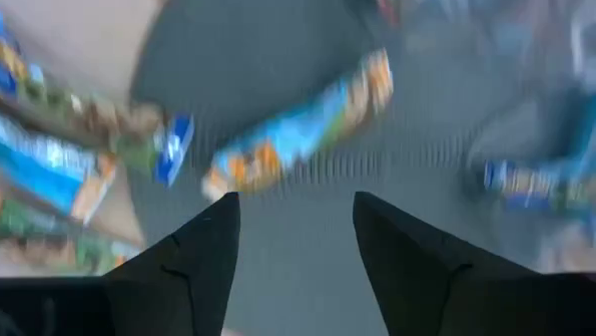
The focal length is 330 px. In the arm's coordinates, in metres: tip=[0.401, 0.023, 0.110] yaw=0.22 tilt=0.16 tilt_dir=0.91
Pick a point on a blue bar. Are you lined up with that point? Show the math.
Blue bar: at (301, 137)
Spot straight below the gripper: (273, 146)
Error right in the image ≈ 0.016 m
Error up in the image ≈ 0.005 m
Image right, in the arm's axes = (cos(yaw), sin(yaw)) = (cos(0.22), sin(0.22)) = (0.976, 0.218)
Image up, in the arm's axes = (-sin(yaw), cos(yaw)) = (-0.218, 0.976)
Move = error right × image right + error up × image up = 0.016 × (0.976, 0.218) + 0.005 × (-0.218, 0.976) = (0.015, 0.008) m
Target = tip + move = (0.401, 0.023) + (0.015, 0.008) = (0.416, 0.031) m
Distance to move = √(0.015² + 0.008²) = 0.017 m
Lined up (within 0.02 m)? 0.017 < 0.02, so yes
